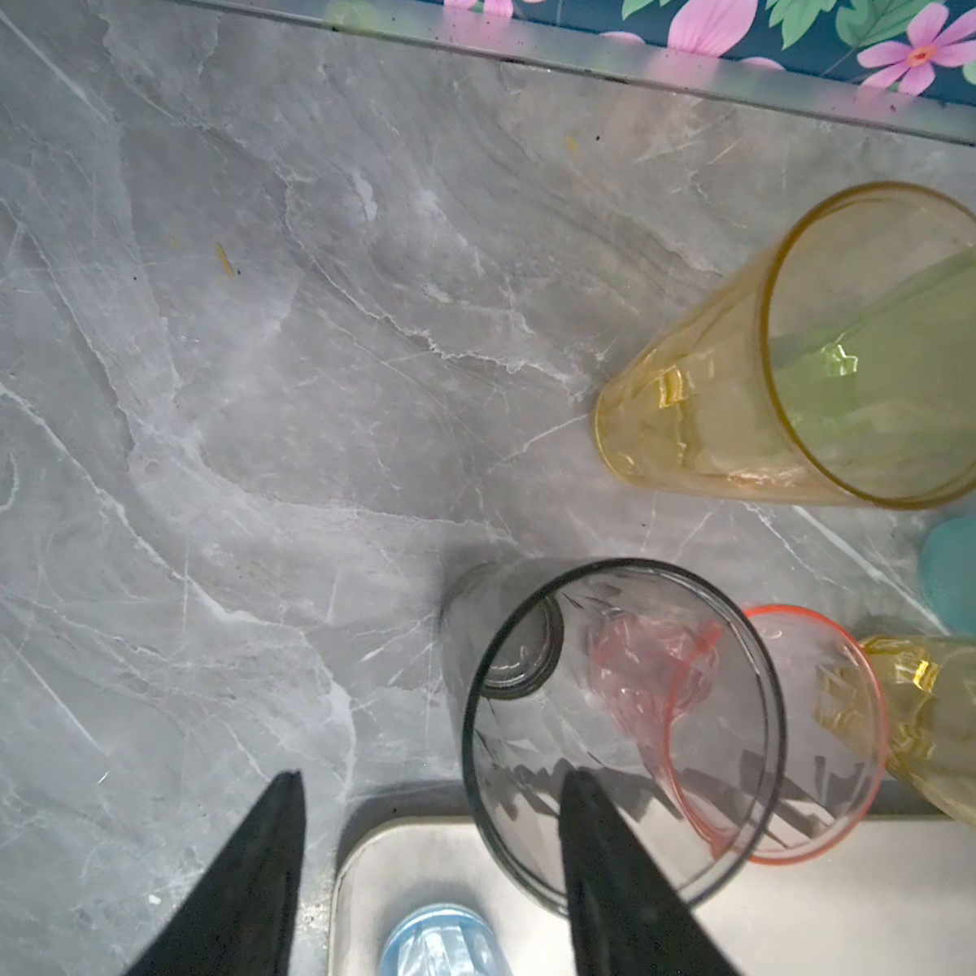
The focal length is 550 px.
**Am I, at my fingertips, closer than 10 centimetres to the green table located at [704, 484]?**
Not in the image

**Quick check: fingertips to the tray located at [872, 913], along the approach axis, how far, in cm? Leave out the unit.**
9.9

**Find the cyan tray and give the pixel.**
Not found

